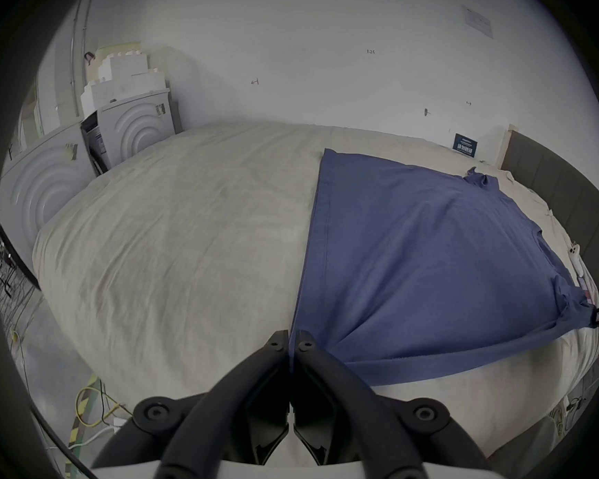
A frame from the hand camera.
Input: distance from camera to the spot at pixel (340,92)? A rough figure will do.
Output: About 86 cm.
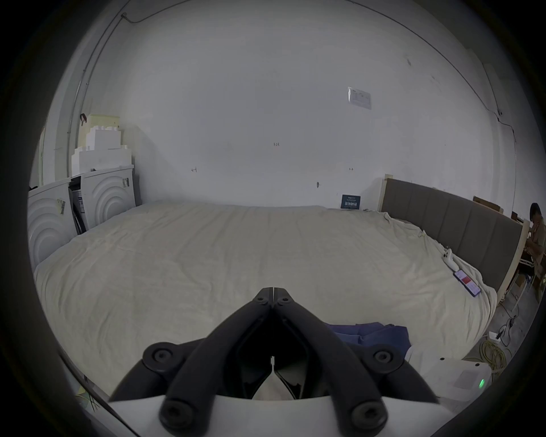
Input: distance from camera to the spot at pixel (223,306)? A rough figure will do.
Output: About 32 cm.
